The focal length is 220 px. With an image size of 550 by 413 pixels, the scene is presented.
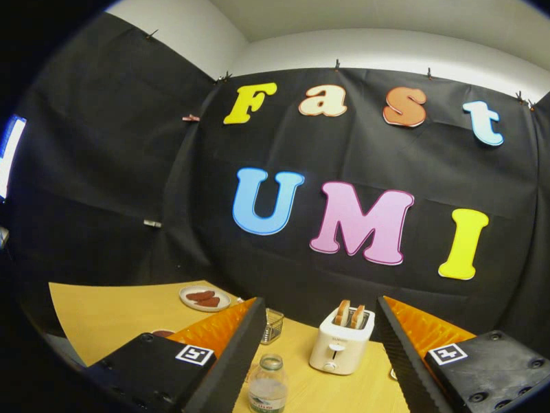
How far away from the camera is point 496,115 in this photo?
53.3cm

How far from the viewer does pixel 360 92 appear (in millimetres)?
857

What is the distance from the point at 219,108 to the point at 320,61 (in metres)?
0.702

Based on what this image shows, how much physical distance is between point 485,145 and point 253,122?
1082mm

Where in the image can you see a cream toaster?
(340,349)

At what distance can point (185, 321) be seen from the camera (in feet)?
1.930

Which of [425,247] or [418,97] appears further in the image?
[418,97]

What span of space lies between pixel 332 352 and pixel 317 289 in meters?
0.376

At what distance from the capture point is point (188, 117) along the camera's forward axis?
1.245 metres

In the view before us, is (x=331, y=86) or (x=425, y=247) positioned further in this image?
(x=331, y=86)

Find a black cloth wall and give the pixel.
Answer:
(359, 158)

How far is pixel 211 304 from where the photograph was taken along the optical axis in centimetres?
73.5

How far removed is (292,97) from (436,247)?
3.323ft

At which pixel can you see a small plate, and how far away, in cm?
(205, 299), 76.8 cm

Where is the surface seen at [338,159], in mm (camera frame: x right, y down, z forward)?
(241, -213, 829)

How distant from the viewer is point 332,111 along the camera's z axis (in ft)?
2.928

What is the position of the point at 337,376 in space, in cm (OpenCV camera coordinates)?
(11.5, 46.9, 37.1)

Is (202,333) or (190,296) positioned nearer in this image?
(202,333)

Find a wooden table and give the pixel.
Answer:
(105, 316)

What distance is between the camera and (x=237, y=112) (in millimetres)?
1167

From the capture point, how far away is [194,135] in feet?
4.167
